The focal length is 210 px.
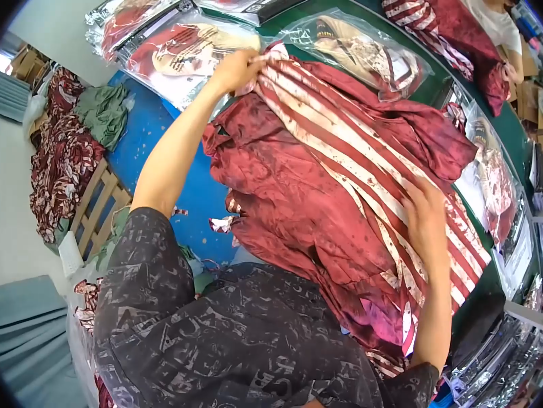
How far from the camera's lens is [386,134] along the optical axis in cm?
38.7

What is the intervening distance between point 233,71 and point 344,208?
32.5 cm

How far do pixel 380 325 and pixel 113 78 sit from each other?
245.1cm

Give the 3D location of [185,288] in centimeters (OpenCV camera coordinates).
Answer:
(-10.9, 10.6, 23.4)

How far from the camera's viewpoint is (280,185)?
39.9 centimetres

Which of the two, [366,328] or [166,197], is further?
[366,328]

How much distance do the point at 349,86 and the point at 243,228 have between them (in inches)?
17.60

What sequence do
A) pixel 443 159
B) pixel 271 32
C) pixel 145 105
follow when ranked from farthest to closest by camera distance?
pixel 145 105 > pixel 271 32 > pixel 443 159

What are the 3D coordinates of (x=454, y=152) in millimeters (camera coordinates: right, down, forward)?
(414, -121, 330)

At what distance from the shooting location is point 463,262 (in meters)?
0.35

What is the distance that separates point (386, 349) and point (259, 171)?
0.67 meters

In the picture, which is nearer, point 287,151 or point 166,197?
point 166,197

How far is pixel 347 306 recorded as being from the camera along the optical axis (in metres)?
0.51

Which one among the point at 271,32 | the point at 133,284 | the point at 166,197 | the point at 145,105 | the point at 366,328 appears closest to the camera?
the point at 133,284

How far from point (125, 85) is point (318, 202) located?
6.312 ft

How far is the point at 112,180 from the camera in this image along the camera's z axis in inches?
44.78

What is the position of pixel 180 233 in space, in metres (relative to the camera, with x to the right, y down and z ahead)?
(-0.567, 0.182, 1.215)

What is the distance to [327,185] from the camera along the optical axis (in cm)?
38.4

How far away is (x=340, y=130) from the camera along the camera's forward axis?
1.278 ft

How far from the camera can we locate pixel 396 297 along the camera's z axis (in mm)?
376

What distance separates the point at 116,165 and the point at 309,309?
5.491 feet

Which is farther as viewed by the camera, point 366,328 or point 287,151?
point 366,328

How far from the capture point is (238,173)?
0.44 metres
